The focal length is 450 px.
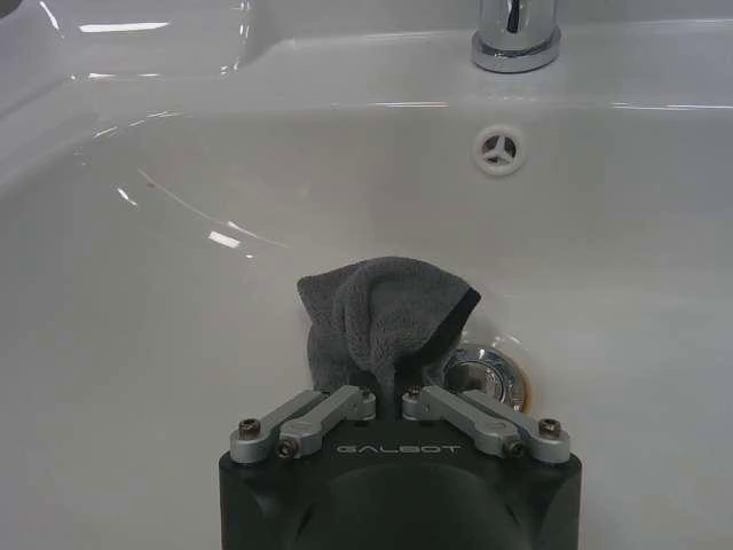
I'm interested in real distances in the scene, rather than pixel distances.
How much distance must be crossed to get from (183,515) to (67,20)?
364 millimetres

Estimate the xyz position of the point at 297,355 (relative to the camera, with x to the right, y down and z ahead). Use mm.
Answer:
(-39, 49, 282)

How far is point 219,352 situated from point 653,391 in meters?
0.249

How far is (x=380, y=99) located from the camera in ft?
0.826

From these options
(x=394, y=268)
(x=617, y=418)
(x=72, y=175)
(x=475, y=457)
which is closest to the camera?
(x=475, y=457)

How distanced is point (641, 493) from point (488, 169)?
0.176 m

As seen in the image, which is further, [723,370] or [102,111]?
[102,111]

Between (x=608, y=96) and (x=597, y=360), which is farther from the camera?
(x=597, y=360)

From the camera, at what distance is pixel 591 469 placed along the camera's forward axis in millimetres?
218

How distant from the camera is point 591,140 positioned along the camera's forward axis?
0.223 m

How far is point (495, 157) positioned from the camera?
0.240 meters

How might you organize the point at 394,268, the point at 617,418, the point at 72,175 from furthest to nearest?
the point at 72,175 → the point at 617,418 → the point at 394,268

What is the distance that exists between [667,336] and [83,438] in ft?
1.095

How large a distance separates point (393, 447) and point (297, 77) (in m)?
0.247

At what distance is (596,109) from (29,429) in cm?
36.6

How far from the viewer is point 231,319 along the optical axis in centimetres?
29.7

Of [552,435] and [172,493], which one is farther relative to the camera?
[172,493]

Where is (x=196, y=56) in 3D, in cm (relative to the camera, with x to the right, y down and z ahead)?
(-11.5, -15.7, 31.4)

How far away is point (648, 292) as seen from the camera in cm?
24.0

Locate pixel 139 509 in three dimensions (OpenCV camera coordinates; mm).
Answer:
(-117, 123, 236)

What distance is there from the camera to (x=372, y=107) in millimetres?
249

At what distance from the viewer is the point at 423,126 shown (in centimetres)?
24.5

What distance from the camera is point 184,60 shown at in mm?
316
